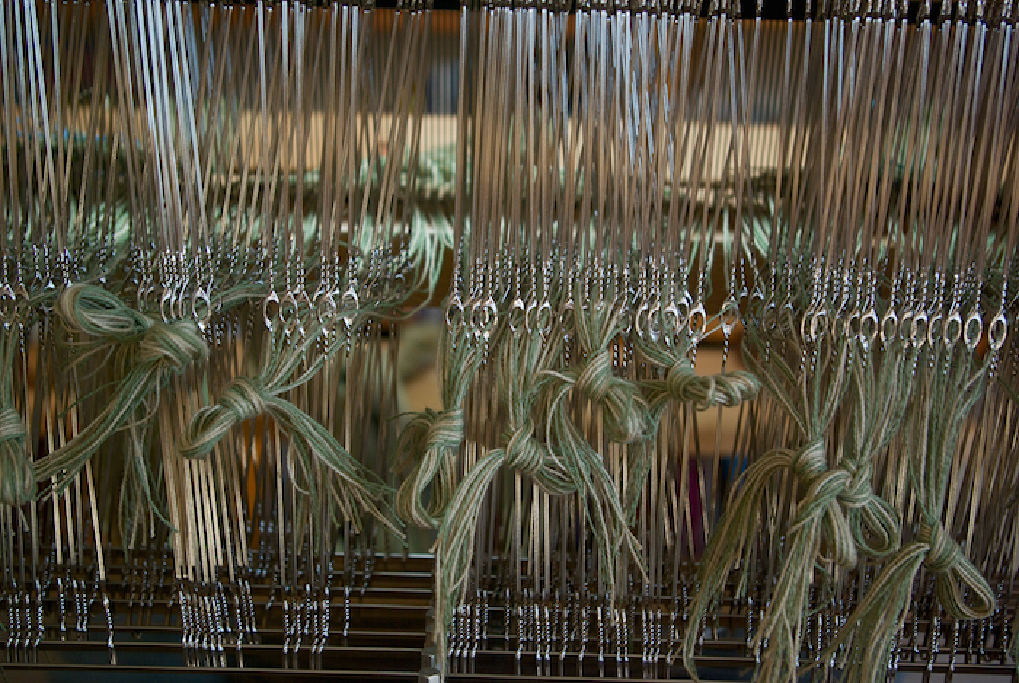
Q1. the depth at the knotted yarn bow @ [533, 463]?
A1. 414 mm

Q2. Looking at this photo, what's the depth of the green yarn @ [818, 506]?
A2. 400 mm

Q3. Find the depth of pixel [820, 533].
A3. 407 mm

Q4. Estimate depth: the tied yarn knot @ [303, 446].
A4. 429 mm

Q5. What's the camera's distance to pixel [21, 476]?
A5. 409 mm

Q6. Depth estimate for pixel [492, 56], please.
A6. 415 mm

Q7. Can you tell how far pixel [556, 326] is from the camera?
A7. 432 mm

